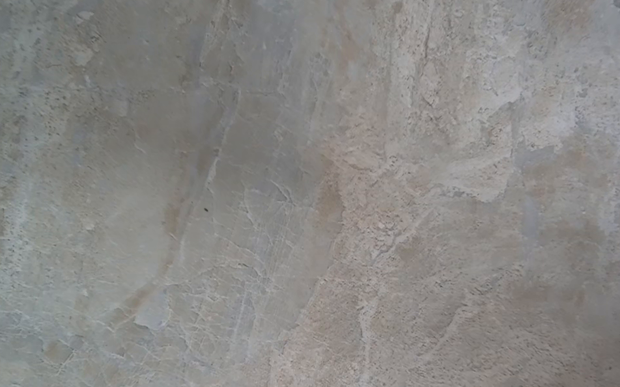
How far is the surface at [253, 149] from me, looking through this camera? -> About 8.5in.
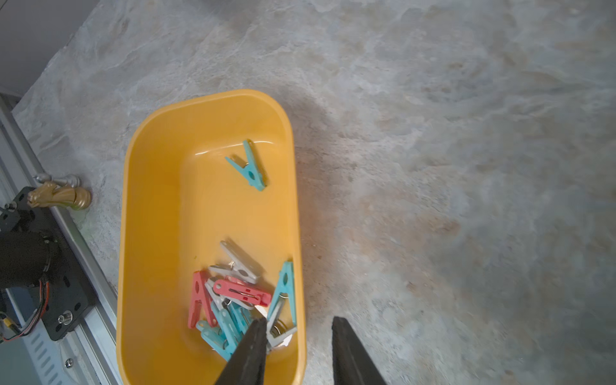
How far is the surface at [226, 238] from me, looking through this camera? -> About 9.5in.
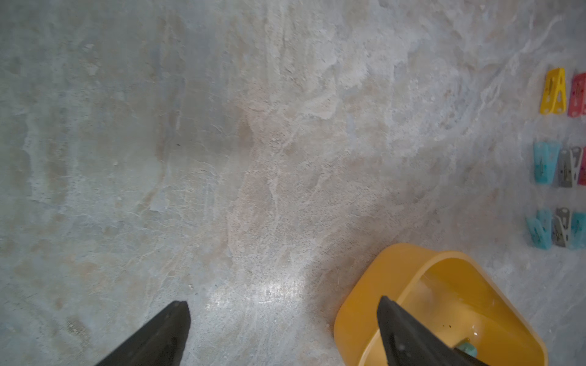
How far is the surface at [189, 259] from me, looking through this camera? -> About 7.5in.
